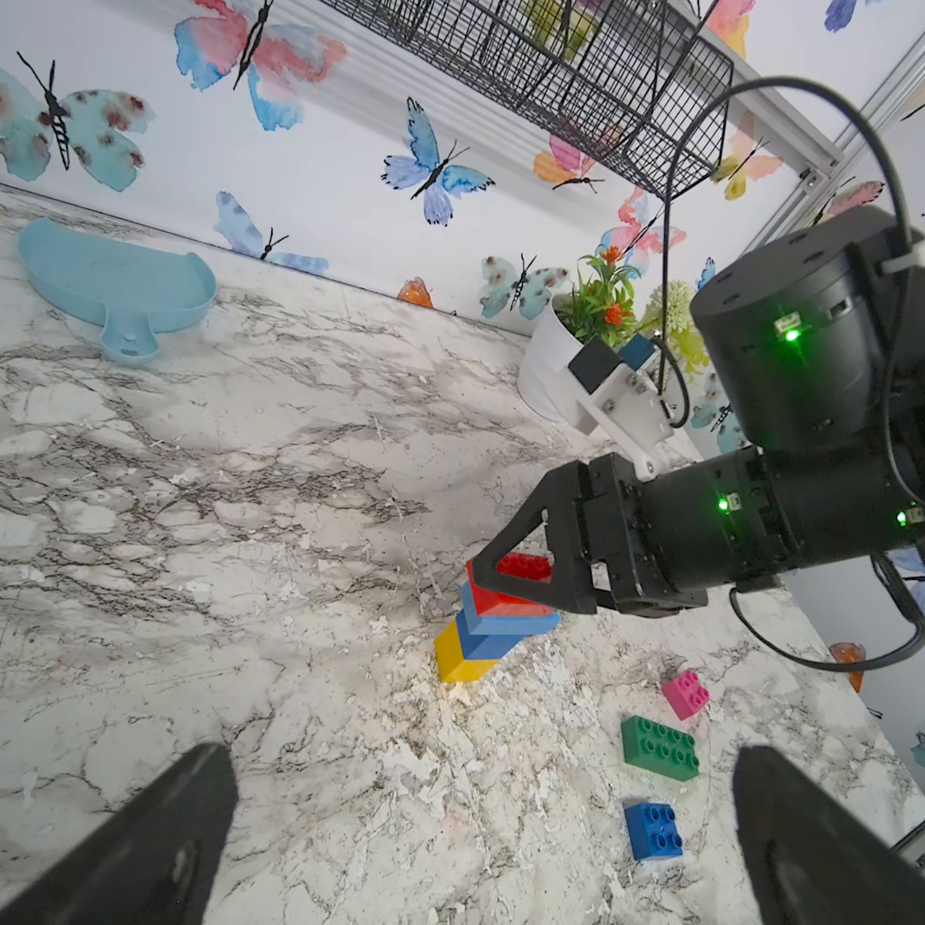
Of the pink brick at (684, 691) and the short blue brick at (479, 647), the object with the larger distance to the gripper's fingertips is the pink brick.
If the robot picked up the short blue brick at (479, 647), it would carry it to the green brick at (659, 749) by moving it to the right in the frame.
